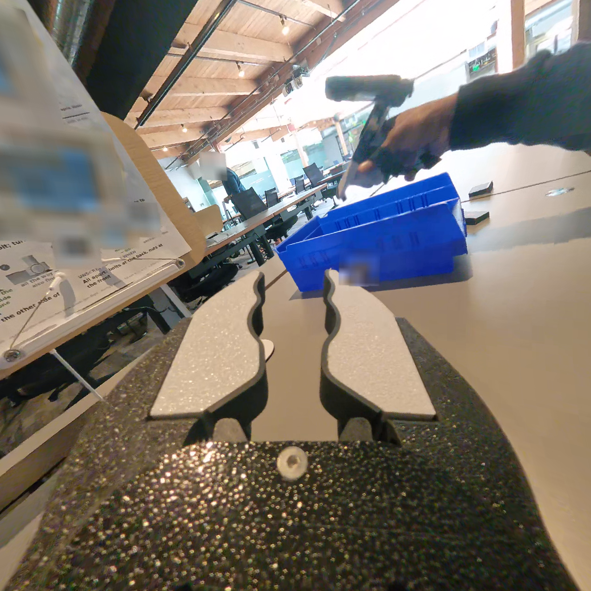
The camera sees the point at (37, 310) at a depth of 26.3 cm.
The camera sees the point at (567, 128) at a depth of 27.5 cm.
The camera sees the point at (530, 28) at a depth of 389.6 cm.
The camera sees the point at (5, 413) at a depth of 270.5 cm.
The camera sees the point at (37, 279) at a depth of 26.8 cm.
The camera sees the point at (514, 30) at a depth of 375.4 cm.
